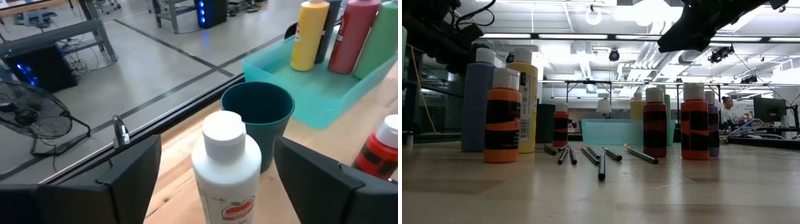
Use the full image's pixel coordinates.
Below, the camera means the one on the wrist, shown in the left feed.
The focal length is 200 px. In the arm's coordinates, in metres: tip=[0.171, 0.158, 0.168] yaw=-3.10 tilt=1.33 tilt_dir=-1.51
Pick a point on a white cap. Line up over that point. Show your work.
White cap: pixel (225, 133)
Spot straight below the gripper: (220, 185)
Offset right in the image: about 0.004 m
Offset up in the image: about 0.011 m
Image right, in the arm's axes = (cos(yaw), sin(yaw)) = (cos(-3.10), sin(-3.10)) = (-0.999, -0.042)
Image up, in the arm's axes = (-sin(yaw), cos(yaw)) = (0.042, -0.999)
Move = offset right * image right + offset up * image up = 0.004 * (-0.999, -0.042) + 0.011 * (0.042, -0.999) = (-0.004, -0.011) m
New position = tip + move = (0.171, 0.158) + (-0.004, -0.011) = (0.167, 0.147) m
Distance to move = sqrt((-0.004)^2 + (-0.011)^2) = 0.012 m
Lined up before moving (within 0.02 m)? 0.012 < 0.02, so yes
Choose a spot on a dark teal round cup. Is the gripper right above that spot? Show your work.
Dark teal round cup: pixel (258, 118)
Spot straight below the gripper: (220, 185)
Offset right in the image: about 0.062 m
Offset up in the image: about 0.147 m
Image right, in the arm's axes = (cos(yaw), sin(yaw)) = (cos(-3.10), sin(-3.10)) = (-0.999, -0.042)
Image up, in the arm's axes = (-sin(yaw), cos(yaw)) = (0.042, -0.999)
Move = offset right * image right + offset up * image up = 0.062 * (-0.999, -0.042) + 0.147 * (0.042, -0.999) = (-0.056, -0.149) m
New position = tip + move = (0.171, 0.158) + (-0.056, -0.149) = (0.115, 0.009) m
Distance to move = sqrt((-0.056)^2 + (-0.149)^2) = 0.159 m
Lined up (within 0.02 m)? 0.159 >= 0.02, so no
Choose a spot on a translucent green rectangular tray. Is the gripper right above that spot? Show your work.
Translucent green rectangular tray: pixel (323, 99)
Spot straight below the gripper: (220, 185)
Offset right in the image: about 0.156 m
Offset up in the image: about 0.163 m
Image right, in the arm's axes = (cos(yaw), sin(yaw)) = (cos(-3.10), sin(-3.10)) = (-0.999, -0.042)
Image up, in the arm's axes = (-sin(yaw), cos(yaw)) = (0.042, -0.999)
Move = offset right * image right + offset up * image up = 0.156 * (-0.999, -0.042) + 0.163 * (0.042, -0.999) = (-0.149, -0.169) m
New position = tip + move = (0.171, 0.158) + (-0.149, -0.169) = (0.022, -0.011) m
Distance to move = sqrt((-0.149)^2 + (-0.169)^2) = 0.225 m
Lined up (within 0.02 m)? 0.225 >= 0.02, so no
